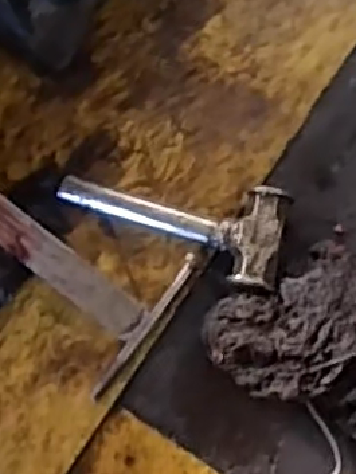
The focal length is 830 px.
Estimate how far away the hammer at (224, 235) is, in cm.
75.9
